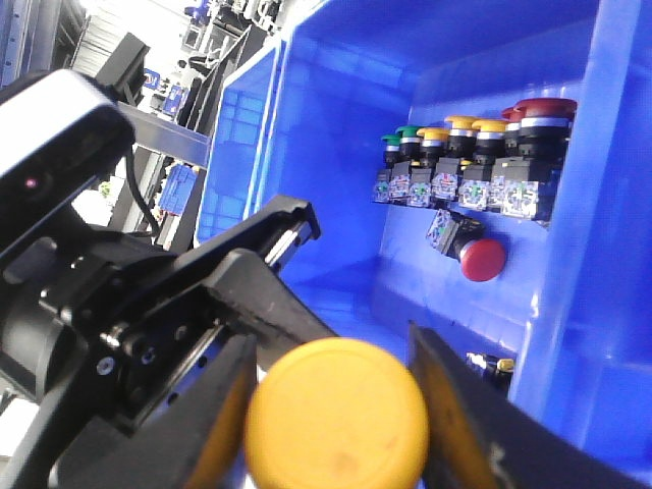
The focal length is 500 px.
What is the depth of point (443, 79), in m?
0.54
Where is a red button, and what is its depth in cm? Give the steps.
Position in the image: (483, 260)
Edge pixels: (462, 262), (505, 257)
Size in pixels = √((505 - 462)² + (262 - 257)²) = 43 px
Real size ≈ 3.5 cm
Depth = focal length × real size / size in pixels = 500 × 3.5 / 43 = 40.7 cm
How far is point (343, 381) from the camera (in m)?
0.10
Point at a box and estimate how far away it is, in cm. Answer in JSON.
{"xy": [368, 68], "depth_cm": 56.5}
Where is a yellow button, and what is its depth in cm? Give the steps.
Position in the image: (338, 418)
Edge pixels: (248, 413), (426, 413)
Size in pixels = 426 - 248 = 178 px
Real size ≈ 3.4 cm
Depth = focal length × real size / size in pixels = 500 × 3.4 / 178 = 9.6 cm
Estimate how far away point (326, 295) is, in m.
0.59
